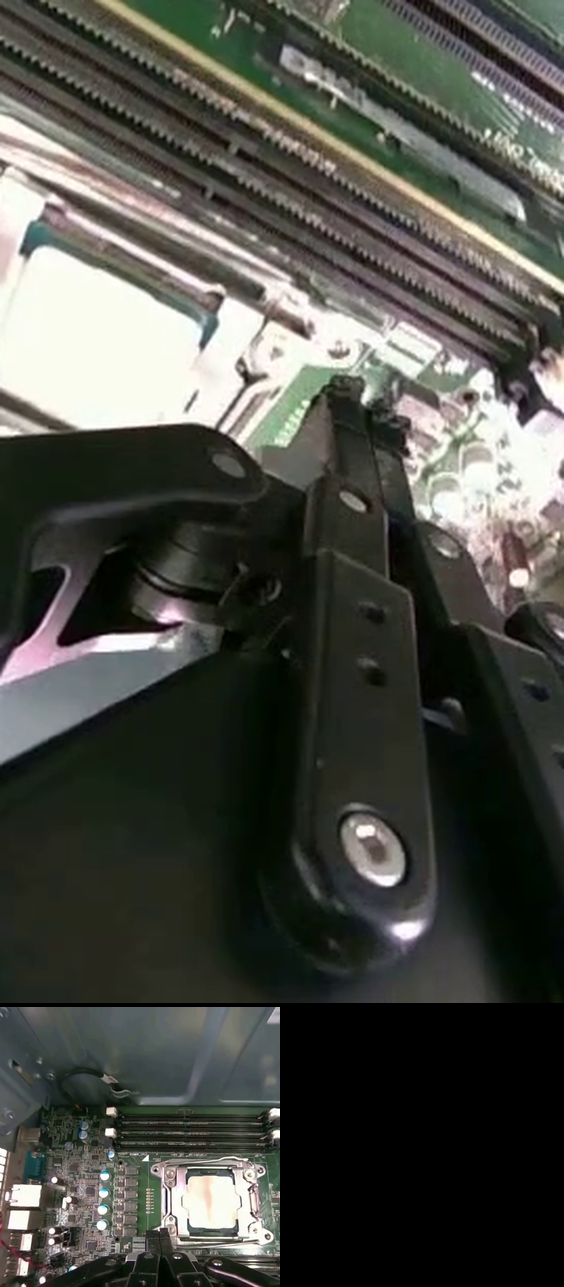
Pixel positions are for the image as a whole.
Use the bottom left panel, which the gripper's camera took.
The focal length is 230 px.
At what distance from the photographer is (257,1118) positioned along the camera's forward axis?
21.4 cm

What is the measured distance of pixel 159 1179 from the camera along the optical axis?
20.6cm

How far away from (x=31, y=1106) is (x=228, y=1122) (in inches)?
6.65

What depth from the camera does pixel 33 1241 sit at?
18.6 cm

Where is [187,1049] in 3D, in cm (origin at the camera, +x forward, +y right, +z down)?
(15.4, 3.1, -6.5)

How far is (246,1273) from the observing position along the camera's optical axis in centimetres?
9.8

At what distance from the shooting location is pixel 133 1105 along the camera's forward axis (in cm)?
22.8

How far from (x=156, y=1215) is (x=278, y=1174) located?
0.116 meters

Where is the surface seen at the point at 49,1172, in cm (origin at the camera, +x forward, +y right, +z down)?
(21.2, -8.3, 2.3)

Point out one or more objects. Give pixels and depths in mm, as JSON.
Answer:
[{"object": "cpu", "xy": [210, 1200], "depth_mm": 192}]

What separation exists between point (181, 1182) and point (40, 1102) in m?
0.131

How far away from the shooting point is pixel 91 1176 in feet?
0.689

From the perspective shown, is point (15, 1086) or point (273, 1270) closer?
point (15, 1086)

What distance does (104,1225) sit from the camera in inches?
7.48

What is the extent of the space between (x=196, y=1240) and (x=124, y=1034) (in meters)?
0.164

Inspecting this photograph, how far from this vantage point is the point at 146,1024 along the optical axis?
0.136 m

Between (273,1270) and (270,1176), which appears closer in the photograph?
(273,1270)

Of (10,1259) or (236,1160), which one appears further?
(236,1160)
